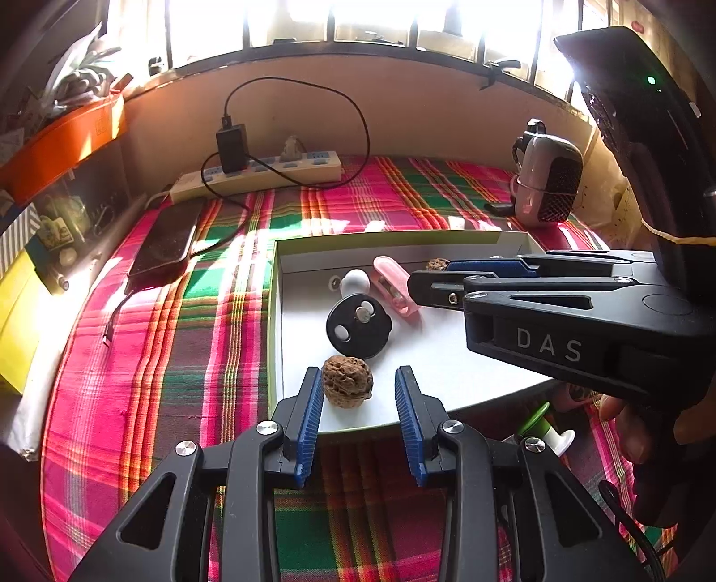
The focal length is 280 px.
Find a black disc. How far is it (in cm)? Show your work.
Location: (358, 325)
Endpoints: (336, 304), (381, 350)
Apparent span = sqrt((381 - 336)**2 + (350 - 304)**2) = 64 px
True span ~ 4.1 cm
Distance = focal length * true span / apparent span = 280 * 4.1 / 64 = 17.9 cm
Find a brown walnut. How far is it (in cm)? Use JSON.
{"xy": [347, 381], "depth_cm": 14.0}
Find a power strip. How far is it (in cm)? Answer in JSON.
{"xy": [260, 173], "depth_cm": 33.0}
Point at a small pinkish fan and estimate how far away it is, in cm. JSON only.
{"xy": [546, 184], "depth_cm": 25.7}
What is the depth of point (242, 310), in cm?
20.1
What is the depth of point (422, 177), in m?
0.397
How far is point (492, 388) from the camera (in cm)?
16.4
